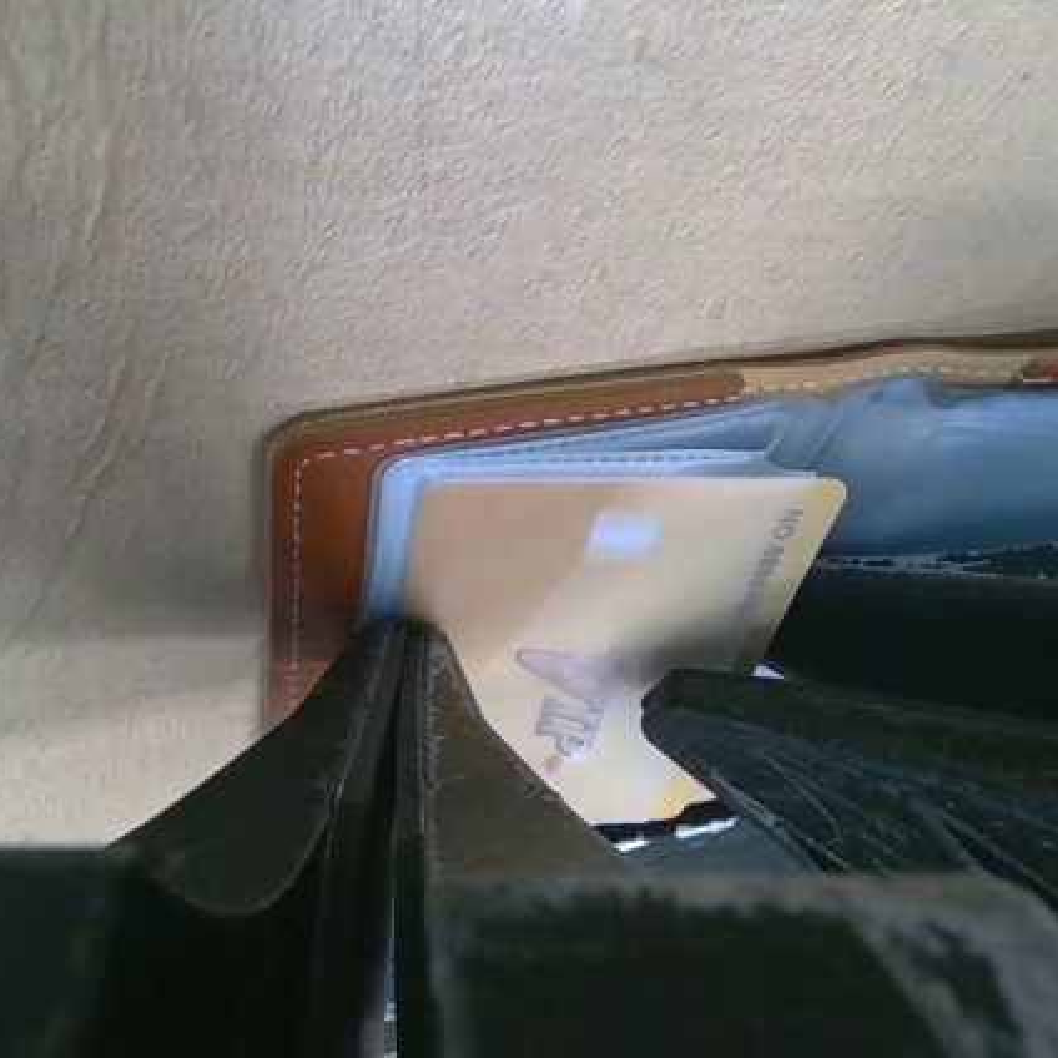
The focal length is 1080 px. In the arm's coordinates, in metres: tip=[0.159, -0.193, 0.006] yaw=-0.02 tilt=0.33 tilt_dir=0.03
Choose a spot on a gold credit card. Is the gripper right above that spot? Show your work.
Gold credit card: pixel (587, 582)
Spot straight below the gripper: (392, 615)
Offset right in the image ≈ 0.025 m
Offset up in the image ≈ 0.010 m
Image right, in the arm's axes = (cos(yaw), sin(yaw)) = (cos(-0.02), sin(-0.02)) = (1.000, -0.020)
Image up, in the arm's axes = (-sin(yaw), cos(yaw)) = (0.020, 1.000)
Move = offset right × image right + offset up × image up = 0.025 × (1.000, -0.020) + 0.010 × (0.020, 1.000) = (0.025, 0.009) m
Target = tip + move = (0.159, -0.193) + (0.025, 0.009) = (0.184, -0.184) m
Distance to move = √(0.025² + 0.009²) = 0.027 m
Lined up (within 0.02 m)? 0.027 ≥ 0.02, so no
